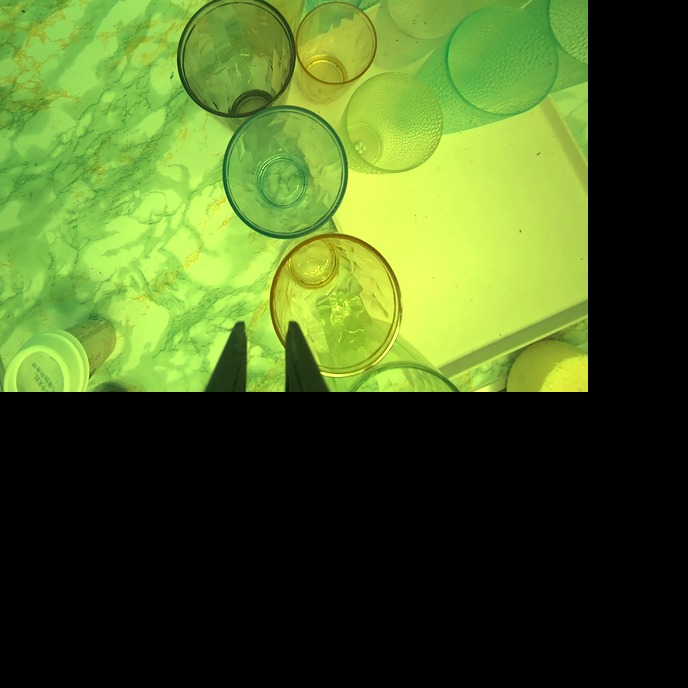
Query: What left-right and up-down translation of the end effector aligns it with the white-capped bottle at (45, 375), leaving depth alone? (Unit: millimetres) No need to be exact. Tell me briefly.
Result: Just 206mm left and 176mm down.
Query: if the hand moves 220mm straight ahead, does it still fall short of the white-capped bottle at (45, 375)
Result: nope
